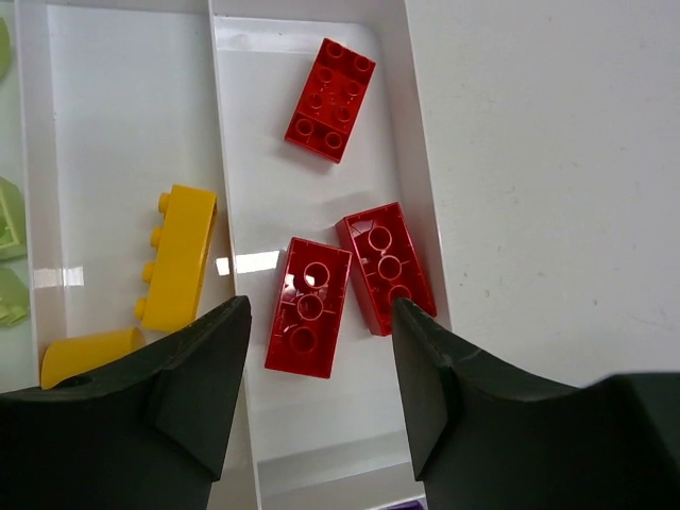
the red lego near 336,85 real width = 3.0 centimeters
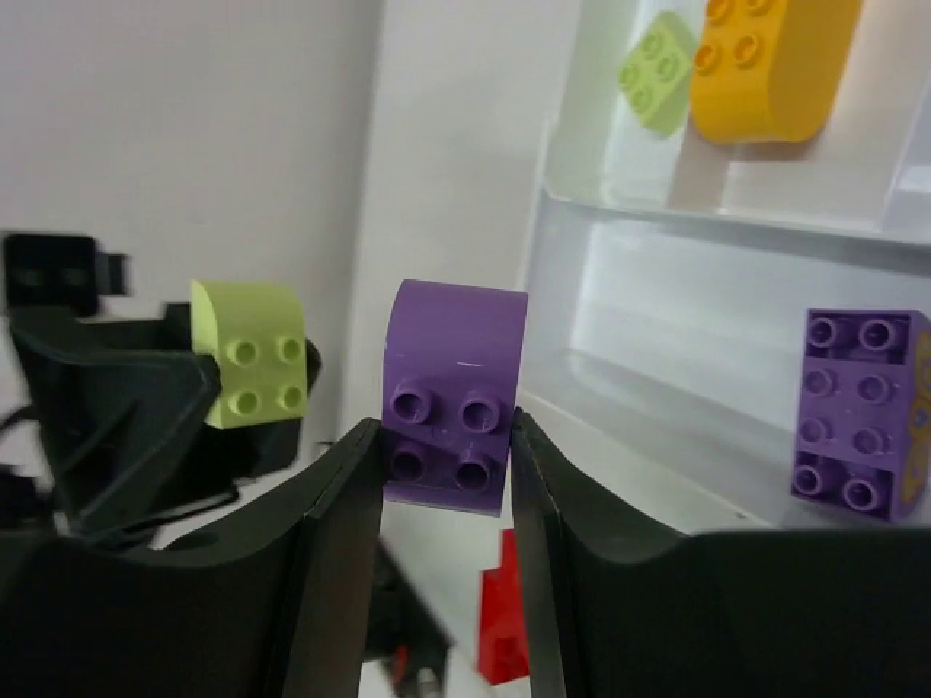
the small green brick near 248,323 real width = 3.0 centimeters
